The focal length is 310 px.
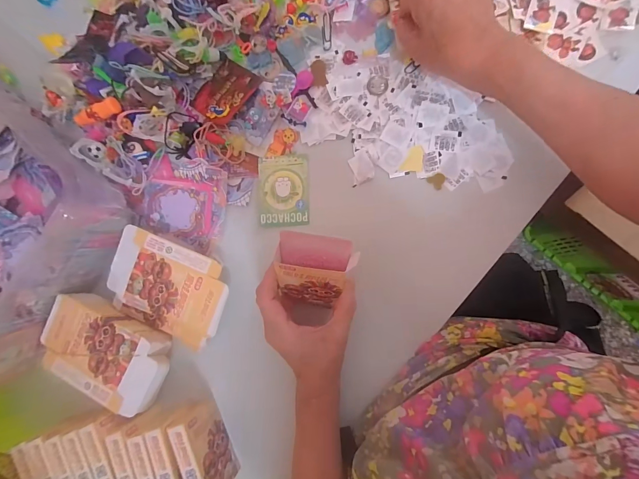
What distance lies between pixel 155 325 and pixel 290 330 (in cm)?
19.3

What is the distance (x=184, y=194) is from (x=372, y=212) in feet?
0.764

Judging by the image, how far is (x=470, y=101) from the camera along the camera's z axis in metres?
0.341

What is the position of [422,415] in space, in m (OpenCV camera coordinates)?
(0.092, 0.156, 0.276)

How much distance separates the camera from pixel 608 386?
0.195 metres

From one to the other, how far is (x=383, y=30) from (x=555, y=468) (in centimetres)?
42.3

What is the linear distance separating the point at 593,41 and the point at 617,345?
3.024 feet

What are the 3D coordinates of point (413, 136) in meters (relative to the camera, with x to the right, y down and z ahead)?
(0.106, -0.117, 0.349)

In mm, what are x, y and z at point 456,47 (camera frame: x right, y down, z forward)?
(119, -167, 267)

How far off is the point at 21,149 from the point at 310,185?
0.370 meters

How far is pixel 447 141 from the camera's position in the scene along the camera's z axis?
1.120 feet

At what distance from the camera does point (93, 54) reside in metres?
0.399

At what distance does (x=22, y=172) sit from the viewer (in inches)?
15.51

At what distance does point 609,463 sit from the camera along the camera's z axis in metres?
0.158

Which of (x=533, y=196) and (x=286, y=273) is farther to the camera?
(x=533, y=196)

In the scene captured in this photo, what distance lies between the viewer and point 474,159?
1.113 ft

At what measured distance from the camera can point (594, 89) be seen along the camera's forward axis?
0.239 m

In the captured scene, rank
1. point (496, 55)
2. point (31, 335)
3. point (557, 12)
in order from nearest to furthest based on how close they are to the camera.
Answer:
point (496, 55) < point (557, 12) < point (31, 335)

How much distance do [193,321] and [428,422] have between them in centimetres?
26.7

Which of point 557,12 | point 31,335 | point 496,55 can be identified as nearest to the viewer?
point 496,55

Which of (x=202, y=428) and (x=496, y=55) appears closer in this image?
(x=496, y=55)

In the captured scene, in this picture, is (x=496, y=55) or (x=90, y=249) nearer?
(x=496, y=55)

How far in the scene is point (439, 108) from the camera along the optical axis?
34.3cm
